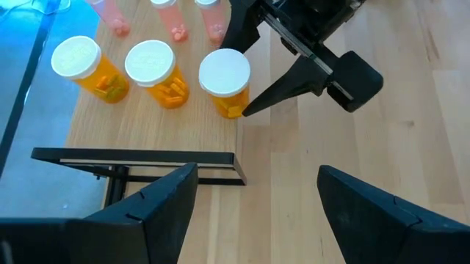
For the white cap located at (224, 69) to get to the yellowish bottle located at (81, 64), it must be dragged across the image to the left.
The vertical direction in the image that takes the gripper away from the white cap located at (224, 69) is down.
